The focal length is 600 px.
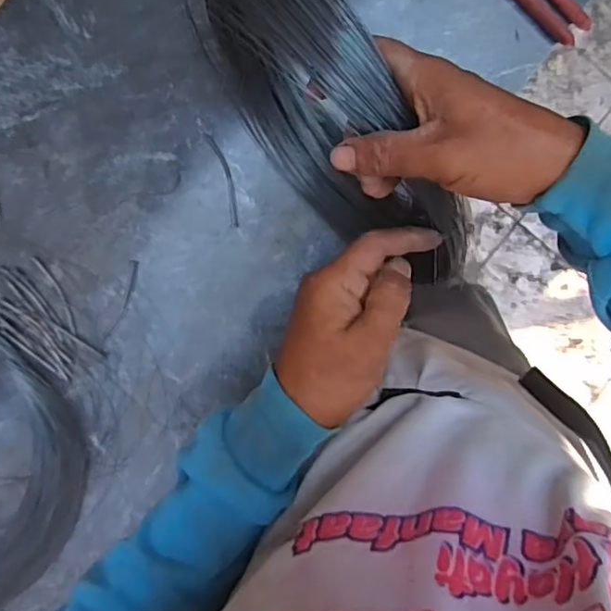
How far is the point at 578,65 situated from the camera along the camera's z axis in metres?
1.288

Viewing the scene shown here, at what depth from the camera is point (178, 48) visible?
1.854 feet

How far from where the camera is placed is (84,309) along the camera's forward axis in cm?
60.8

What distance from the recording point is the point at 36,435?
617 millimetres

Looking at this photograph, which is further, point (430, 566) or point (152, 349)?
point (152, 349)

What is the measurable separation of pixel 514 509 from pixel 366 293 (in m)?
0.133

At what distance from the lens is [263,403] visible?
0.355 meters

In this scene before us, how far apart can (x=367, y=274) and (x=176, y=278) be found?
30.6 cm

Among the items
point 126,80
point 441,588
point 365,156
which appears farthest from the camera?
point 126,80

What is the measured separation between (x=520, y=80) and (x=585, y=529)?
435 mm

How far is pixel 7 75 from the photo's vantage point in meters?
0.568

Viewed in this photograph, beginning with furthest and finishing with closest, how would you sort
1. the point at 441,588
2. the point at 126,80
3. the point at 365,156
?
1. the point at 126,80
2. the point at 365,156
3. the point at 441,588

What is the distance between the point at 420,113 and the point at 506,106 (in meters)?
0.043

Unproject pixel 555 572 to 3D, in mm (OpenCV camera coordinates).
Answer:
(110, 113, 287)

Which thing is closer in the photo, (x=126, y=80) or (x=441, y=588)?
(x=441, y=588)

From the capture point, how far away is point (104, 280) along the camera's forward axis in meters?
0.606

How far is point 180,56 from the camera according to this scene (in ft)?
1.856

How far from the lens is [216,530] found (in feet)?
1.154

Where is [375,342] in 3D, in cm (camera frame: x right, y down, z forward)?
(3.8, 1.7, 33.7)

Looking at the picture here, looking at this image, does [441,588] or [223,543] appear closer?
[441,588]

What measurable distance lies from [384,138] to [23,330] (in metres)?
0.451

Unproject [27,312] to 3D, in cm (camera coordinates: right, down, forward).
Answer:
(-27.3, 0.2, 60.2)

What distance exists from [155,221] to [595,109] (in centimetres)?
119.9
